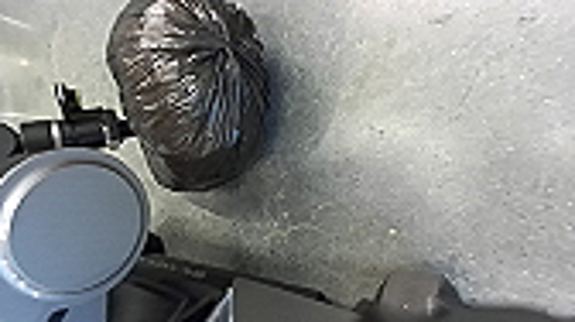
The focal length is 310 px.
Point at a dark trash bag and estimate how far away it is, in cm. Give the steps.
Position in the image: (186, 59)
Endpoints: (121, 95), (265, 95)
Apparent size = 265 - 121 = 144 px
Real size ≈ 18.4 cm
Distance from the camera = focal length · real size / apparent size = 310 · 18.4 / 144 = 39.6 cm
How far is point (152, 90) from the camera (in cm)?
37.8
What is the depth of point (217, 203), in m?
0.589
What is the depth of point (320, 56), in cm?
45.8
